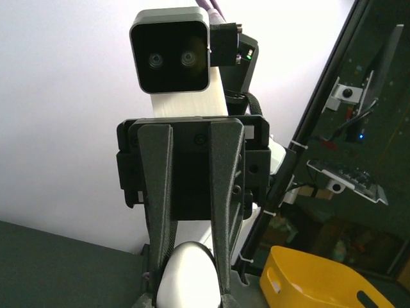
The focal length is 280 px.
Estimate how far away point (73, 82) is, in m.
0.646
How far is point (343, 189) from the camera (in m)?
0.850
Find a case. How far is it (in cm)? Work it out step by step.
Location: (186, 279)
Edge pixels: (163, 274), (217, 274)
Size in pixels = 217 - 163 = 54 px
Real size ≈ 2.1 cm
Depth = focal length × real size / size in pixels = 280 × 2.1 / 54 = 10.9 cm
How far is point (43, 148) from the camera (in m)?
0.678
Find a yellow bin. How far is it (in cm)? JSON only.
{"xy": [311, 282], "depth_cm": 83.2}
